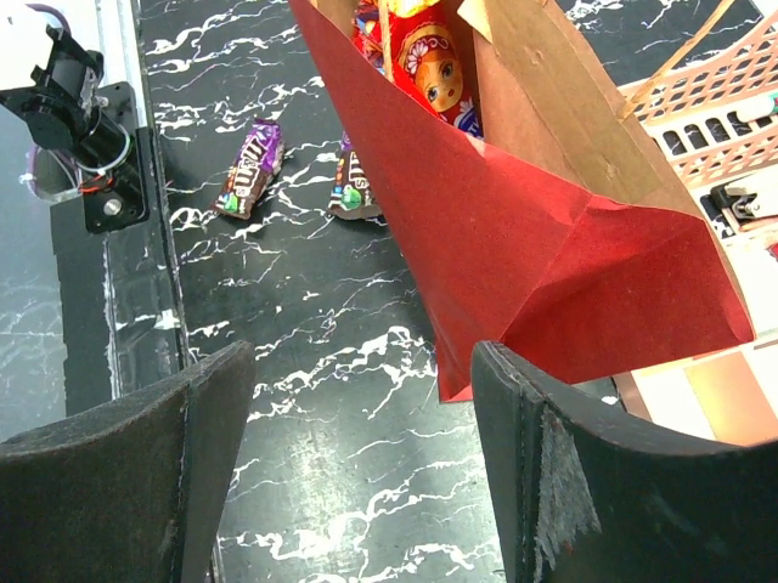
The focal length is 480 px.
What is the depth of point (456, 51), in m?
0.378
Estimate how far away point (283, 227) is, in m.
0.507
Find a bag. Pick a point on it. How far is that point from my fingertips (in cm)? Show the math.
Where the fingertips would meet: at (363, 350), depth ≈ 14.9 cm
Bag: at (609, 282), depth ≈ 26.4 cm
Forward = object depth - fingertip depth = 26.4 - 14.9 = 11.5 cm
Right of the fingertips ≈ 13.0 cm
Down from the fingertips ≈ -2.4 cm
Distance = √(forward² + right² + down²) = √(11.5² + 13.0² + (-2.4)²) = 17.5 cm
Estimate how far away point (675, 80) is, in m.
0.432
